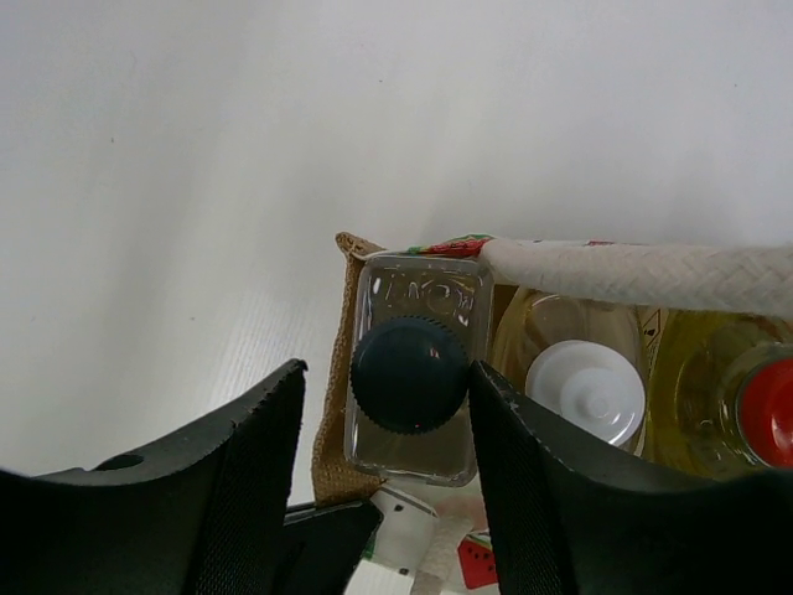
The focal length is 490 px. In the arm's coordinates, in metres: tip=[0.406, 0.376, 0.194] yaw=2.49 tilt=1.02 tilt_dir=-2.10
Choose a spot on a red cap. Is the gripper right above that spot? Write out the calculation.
Red cap: at (766, 403)
Spot straight below the gripper: (384, 367)
Offset right in the picture ≈ 0.098 m
Offset up in the picture ≈ -0.008 m
Picture right, in the arm's axes = (cos(yaw), sin(yaw)) = (cos(2.49), sin(2.49)) = (-0.795, 0.606)
Picture up, in the arm's axes = (-sin(yaw), cos(yaw)) = (-0.606, -0.795)
Move = offset right × picture right + offset up × picture up = 0.098 × (-0.795, 0.606) + (-0.008) × (-0.606, -0.795) = (-0.073, 0.066) m
Target = tip + move = (0.406, 0.376) + (-0.073, 0.066) = (0.333, 0.442) m
Length of the move = √((-0.073)² + 0.066²) = 0.098 m
Lined up (within 0.02 m)? 0.098 ≥ 0.02, so no
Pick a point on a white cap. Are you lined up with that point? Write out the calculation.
White cap: at (582, 381)
Spot straight below the gripper: (384, 367)
Offset right in the picture ≈ 0.056 m
Offset up in the picture ≈ -0.004 m
Picture right, in the arm's axes = (cos(yaw), sin(yaw)) = (cos(2.49), sin(2.49)) = (-0.795, 0.606)
Picture up, in the arm's axes = (-sin(yaw), cos(yaw)) = (-0.606, -0.795)
Move = offset right × picture right + offset up × picture up = 0.056 × (-0.795, 0.606) + (-0.004) × (-0.606, -0.795) = (-0.042, 0.037) m
Target = tip + move = (0.406, 0.376) + (-0.042, 0.037) = (0.364, 0.413) m
Length of the move = √((-0.042)² + 0.037²) = 0.056 m
Lined up (within 0.02 m)? 0.056 ≥ 0.02, so no
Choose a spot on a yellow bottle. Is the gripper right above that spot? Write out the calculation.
Yellow bottle: at (720, 415)
Spot straight below the gripper: (384, 367)
Offset right in the picture ≈ 0.094 m
Offset up in the picture ≈ -0.013 m
Picture right, in the arm's axes = (cos(yaw), sin(yaw)) = (cos(2.49), sin(2.49)) = (-0.795, 0.606)
Picture up, in the arm's axes = (-sin(yaw), cos(yaw)) = (-0.606, -0.795)
Move = offset right × picture right + offset up × picture up = 0.094 × (-0.795, 0.606) + (-0.013) × (-0.606, -0.795) = (-0.067, 0.067) m
Target = tip + move = (0.406, 0.376) + (-0.067, 0.067) = (0.339, 0.443) m
Length of the move = √((-0.067)² + 0.067²) = 0.095 m
Lined up (within 0.02 m)? 0.095 ≥ 0.02, so no
